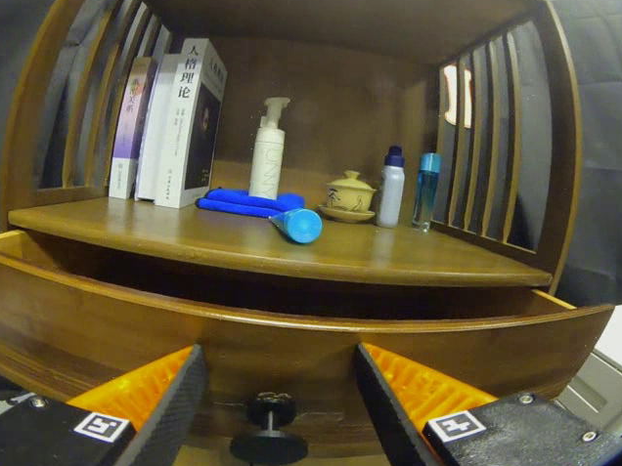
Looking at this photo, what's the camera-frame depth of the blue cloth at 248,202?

Approximately 0.408 m.

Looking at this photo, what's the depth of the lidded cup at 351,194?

Approximately 0.445 m.

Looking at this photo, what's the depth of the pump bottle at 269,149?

Approximately 0.436 m.

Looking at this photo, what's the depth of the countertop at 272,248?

Approximately 0.256 m.

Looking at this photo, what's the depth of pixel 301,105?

Approximately 0.528 m.

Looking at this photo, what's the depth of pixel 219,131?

Approximately 0.522 m.

